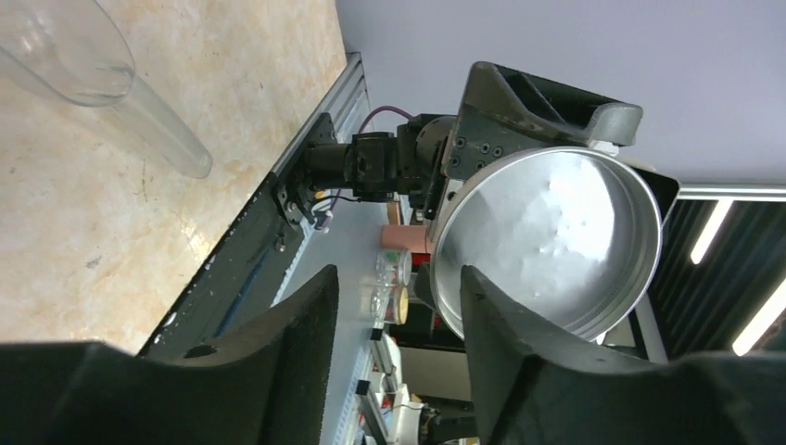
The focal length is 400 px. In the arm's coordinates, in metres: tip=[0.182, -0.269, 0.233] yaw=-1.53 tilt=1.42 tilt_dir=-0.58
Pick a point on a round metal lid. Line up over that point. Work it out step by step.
Round metal lid: pixel (550, 222)
Spot straight below the gripper: left of the picture
Error right in the picture ≈ 0.014 m
Error up in the picture ≈ 0.019 m
Picture right, in the arm's axes = (cos(yaw), sin(yaw)) = (cos(-1.53), sin(-1.53)) = (0.041, -0.999)
Picture up, in the arm's axes = (-sin(yaw), cos(yaw)) = (0.999, 0.041)
Move = error right × picture right + error up × picture up = 0.014 × (0.041, -0.999) + 0.019 × (0.999, 0.041) = (0.020, -0.013) m
Target = tip + move = (0.182, -0.269) + (0.020, -0.013) = (0.202, -0.282) m
Length of the move = √(0.020² + (-0.013)²) = 0.024 m
Already lined up (within 0.02 m)? 0.024 ≥ 0.02, so no
